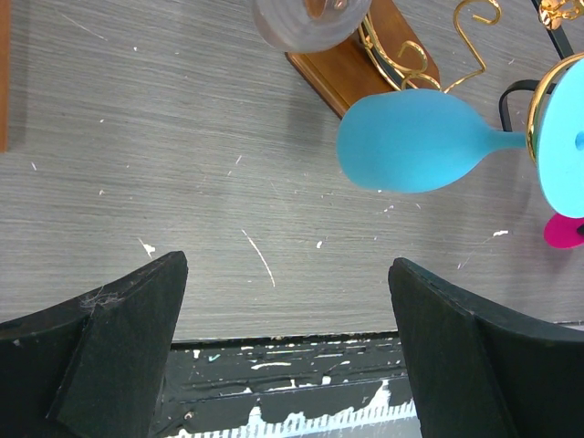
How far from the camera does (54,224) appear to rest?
1.060ft

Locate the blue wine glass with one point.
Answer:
(415, 141)

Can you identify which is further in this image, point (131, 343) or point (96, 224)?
point (96, 224)

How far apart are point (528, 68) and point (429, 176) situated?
41.0cm

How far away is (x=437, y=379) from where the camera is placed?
10.2cm

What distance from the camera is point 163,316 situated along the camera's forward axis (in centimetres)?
12.2

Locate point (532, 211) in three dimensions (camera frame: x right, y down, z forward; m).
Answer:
(0.381, -0.015, 0.563)

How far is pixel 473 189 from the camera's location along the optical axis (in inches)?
19.96

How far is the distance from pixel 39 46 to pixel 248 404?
41.9 cm

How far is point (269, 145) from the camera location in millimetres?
386

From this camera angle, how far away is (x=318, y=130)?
1.327ft

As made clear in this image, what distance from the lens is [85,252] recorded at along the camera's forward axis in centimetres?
33.6

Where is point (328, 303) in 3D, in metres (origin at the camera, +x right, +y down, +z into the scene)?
(0.044, 0.103, 0.446)

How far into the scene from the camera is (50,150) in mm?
313

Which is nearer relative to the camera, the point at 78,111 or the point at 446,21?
the point at 78,111

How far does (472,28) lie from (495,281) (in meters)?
0.368

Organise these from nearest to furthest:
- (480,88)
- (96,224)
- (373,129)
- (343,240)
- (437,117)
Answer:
(437,117) < (373,129) < (96,224) < (343,240) < (480,88)

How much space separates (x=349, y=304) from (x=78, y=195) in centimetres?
32.8
